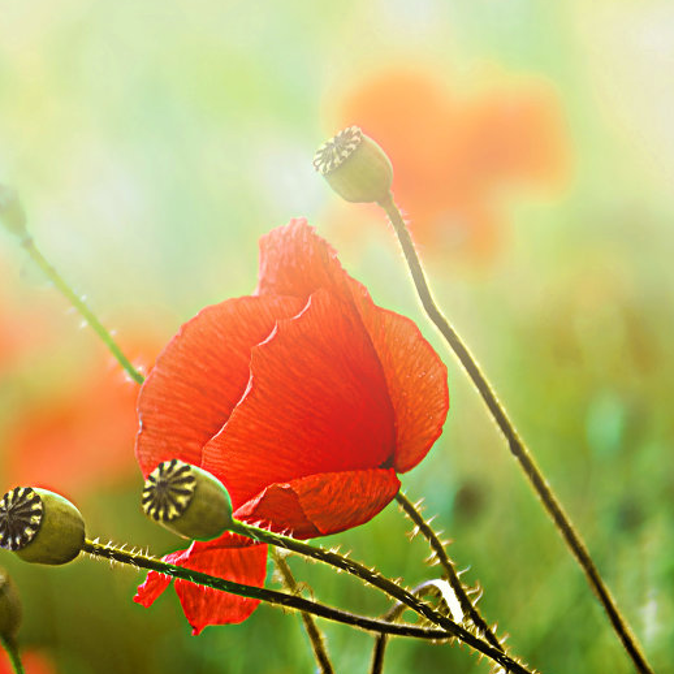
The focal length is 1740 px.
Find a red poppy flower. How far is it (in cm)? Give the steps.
Location: (289, 409)
Edge pixels: (186, 617), (358, 283)
Span in pixels = sqrt((358 - 186)^2 + (617 - 283)^2) = 376 px
Physical span: about 6.5 cm
Depth = focal length * physical span / span in pixels = 1740 * 6.5 / 376 = 30.1 cm
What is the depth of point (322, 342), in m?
0.297
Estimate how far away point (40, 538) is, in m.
0.257
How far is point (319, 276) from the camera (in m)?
0.301
